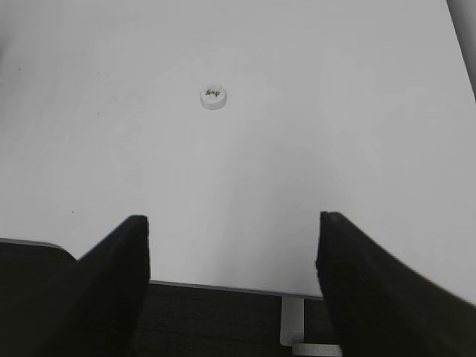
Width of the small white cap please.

3.0 centimetres

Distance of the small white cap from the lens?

43.1 centimetres

